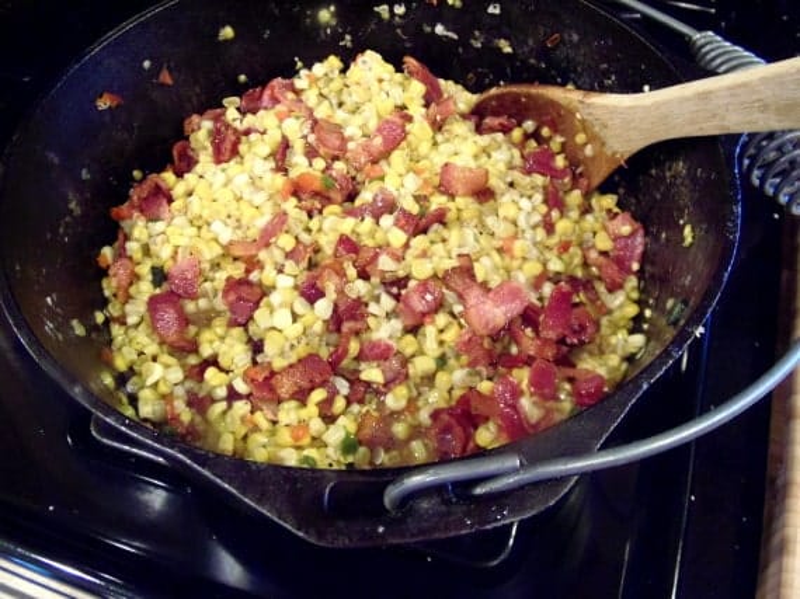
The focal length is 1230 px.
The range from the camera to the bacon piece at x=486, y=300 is 19.5 in.
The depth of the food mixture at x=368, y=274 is 20.1 in.
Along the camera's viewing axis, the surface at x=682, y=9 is 23.2 in out.
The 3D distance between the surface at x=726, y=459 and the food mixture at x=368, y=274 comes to 6.3 in.
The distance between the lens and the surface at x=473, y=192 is 20.7 in.
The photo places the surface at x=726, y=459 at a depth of 18.7 in.
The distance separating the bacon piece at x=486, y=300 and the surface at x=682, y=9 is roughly 7.7 in.
